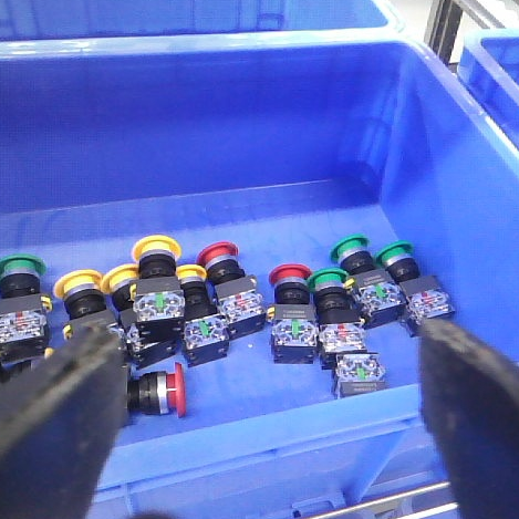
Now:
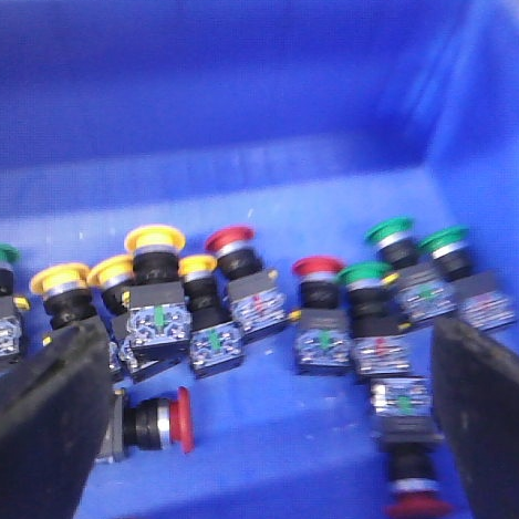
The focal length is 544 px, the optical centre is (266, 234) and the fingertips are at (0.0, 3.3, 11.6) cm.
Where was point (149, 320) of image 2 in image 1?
[151, 304]
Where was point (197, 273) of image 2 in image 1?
[190, 278]
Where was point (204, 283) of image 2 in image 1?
[196, 286]
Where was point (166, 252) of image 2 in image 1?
[166, 255]
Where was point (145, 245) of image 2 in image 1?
[149, 250]
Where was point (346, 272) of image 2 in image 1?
[314, 277]
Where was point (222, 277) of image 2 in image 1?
[211, 283]
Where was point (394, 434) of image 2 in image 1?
[352, 395]
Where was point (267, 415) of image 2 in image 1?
[248, 392]
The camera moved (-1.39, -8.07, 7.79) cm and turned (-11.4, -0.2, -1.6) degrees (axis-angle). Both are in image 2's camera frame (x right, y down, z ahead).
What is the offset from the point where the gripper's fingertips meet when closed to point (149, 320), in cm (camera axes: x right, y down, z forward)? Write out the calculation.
Same point in image 1: (151, 304)
Lens distortion: small
With the camera's turn undone = (151, 304) rotated by (11.4, 0.2, 1.6) degrees = (153, 192)
Shift in y = 192 - 320 = -128 px
Pixels from centre = 192 - 234 = -42 px
Depth = (focal length * move down - pixels from centre * move ahead) / shift = (544 * (-8.07) - (-42) * 7.79) / (-128) = (-4390.08 - (-327.18)) / (-128) = -4062.9 / (-128) = 31.7 cm
Right of the camera = (x - centre x) * depth / focal length = (149 - 266) * 31.7 / 544 = -6.8 cm
Down from the camera = (y - centre y) * depth / focal length = (320 - 234) * 31.7 / 544 = 5.0 cm
From the fingertips = (right, down, depth) - fingertips = (-6.8, 5.0, 31.7) - (0.0, 3.3, 11.6) = (-6.8, 1.7, 20.1) cm
Is that point where the fingertips would close? no
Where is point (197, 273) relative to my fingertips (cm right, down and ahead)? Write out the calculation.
Same point in image 1: (190, 278)
Lens distortion: small
With the camera's turn undone = (190, 278) rotated by (11.4, 0.2, 1.6) degrees = (192, 167)
Shift in y = 167 - 273 = -106 px
Pixels from centre = 167 - 234 = -67 px
Depth = (focal length * move down - pixels from centre * move ahead) / shift = (544 * (-8.07) - (-67) * 7.79) / (-106) = (-4390.08 - (-521.93)) / (-106) = -3868.15 / (-106) = 36.5 cm
Right of the camera = (x - centre x) * depth / focal length = (197 - 266) * 36.5 / 544 = -4.6 cm
Down from the camera = (y - centre y) * depth / focal length = (273 - 234) * 36.5 / 544 = 2.6 cm
From the fingertips = (right, down, depth) - fingertips = (-4.6, 2.6, 36.5) - (0.0, 3.3, 11.6) = (-4.6, -0.7, 24.9) cm
Is that point where the fingertips would close? no
